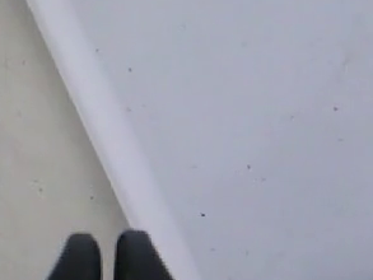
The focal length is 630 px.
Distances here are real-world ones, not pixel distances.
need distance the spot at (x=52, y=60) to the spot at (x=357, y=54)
14.6 cm

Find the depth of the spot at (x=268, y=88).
29.4 cm

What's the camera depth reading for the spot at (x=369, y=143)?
28.5 cm

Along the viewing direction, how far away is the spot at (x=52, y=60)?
31.8 cm

